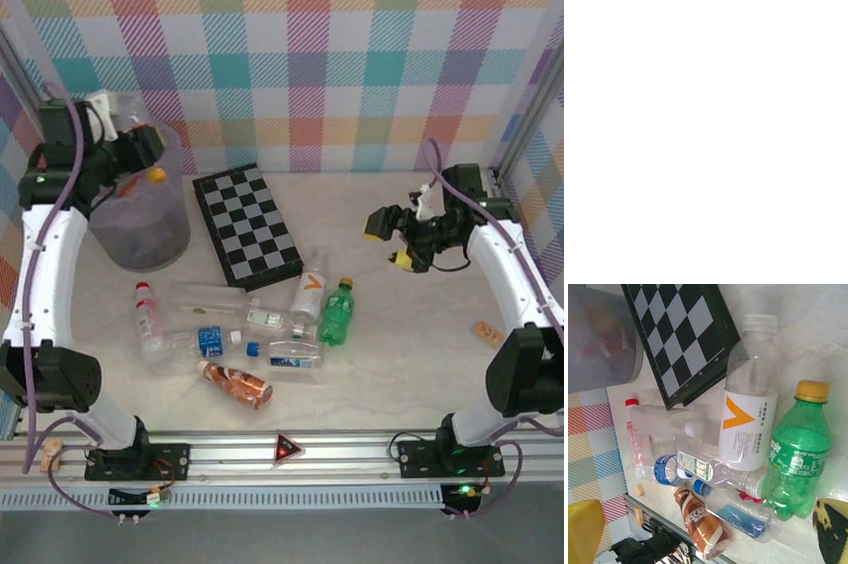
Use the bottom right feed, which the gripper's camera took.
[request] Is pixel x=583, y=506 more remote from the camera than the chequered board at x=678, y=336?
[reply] no
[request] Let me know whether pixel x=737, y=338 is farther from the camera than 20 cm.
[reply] yes
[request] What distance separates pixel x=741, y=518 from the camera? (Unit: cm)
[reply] 32.0 cm
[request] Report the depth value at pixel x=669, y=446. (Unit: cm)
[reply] 53.5 cm
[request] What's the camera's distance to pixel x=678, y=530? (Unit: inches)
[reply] 23.1 in
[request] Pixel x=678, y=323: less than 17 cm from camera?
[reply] no
